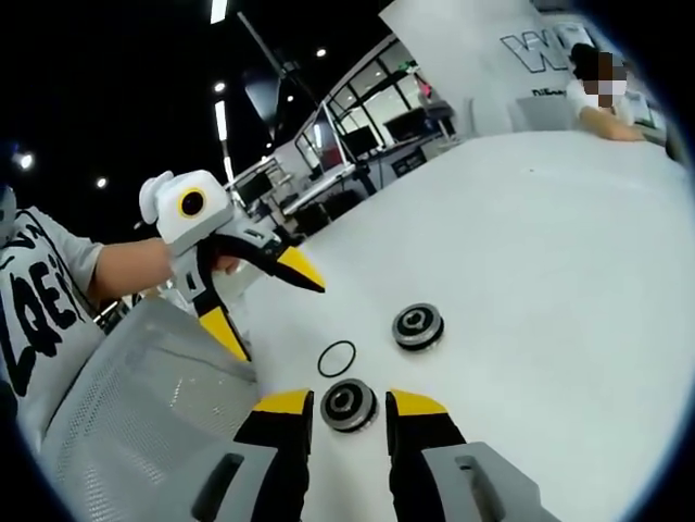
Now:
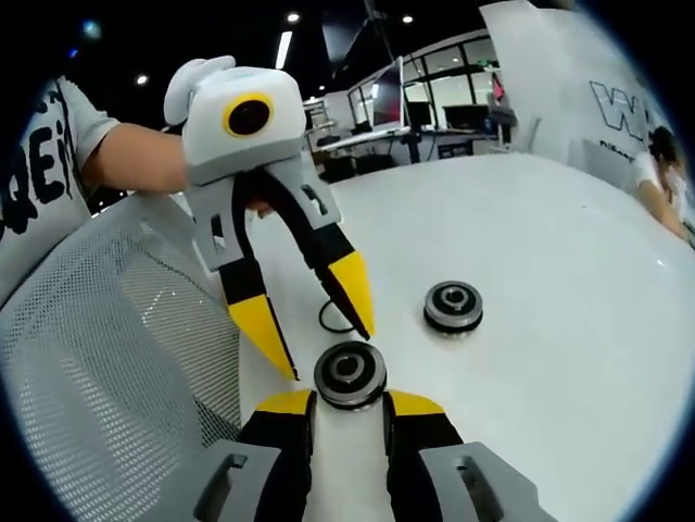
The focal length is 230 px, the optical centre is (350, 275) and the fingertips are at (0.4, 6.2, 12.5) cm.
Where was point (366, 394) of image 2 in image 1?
[358, 416]
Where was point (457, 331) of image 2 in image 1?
[426, 344]
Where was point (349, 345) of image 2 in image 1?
[341, 383]
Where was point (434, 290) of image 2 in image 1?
[398, 319]
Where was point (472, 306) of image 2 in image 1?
[431, 320]
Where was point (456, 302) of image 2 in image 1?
[417, 323]
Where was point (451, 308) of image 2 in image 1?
[413, 329]
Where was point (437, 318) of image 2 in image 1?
[404, 341]
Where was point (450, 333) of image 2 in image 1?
[420, 348]
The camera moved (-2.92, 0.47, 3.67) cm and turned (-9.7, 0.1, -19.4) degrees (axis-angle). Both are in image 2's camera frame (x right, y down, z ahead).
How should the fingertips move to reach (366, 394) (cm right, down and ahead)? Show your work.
Same point in image 1: (358, 416)
Lens distortion: too large to triangulate
Estimated depth ≈ 10.8 cm
Right of the camera ≈ 0.8 cm
Down from the camera ≈ 6.2 cm
Offset = (right, down, depth) - fingertips = (0.8, 6.2, 10.8) - (0.4, 6.2, 12.5) = (0.4, 0.0, -1.7) cm
Would the fingertips close on that exact spot? yes
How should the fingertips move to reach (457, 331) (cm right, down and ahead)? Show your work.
Same point in image 1: (426, 344)
Lens distortion: too large to triangulate
Estimated depth ≈ 13.2 cm
Right of the camera ≈ 6.8 cm
Down from the camera ≈ 3.5 cm
Offset = (right, down, depth) - fingertips = (6.8, 3.5, 13.2) - (0.4, 6.2, 12.5) = (6.4, -2.7, 0.7) cm
Would the fingertips close on that exact spot? no
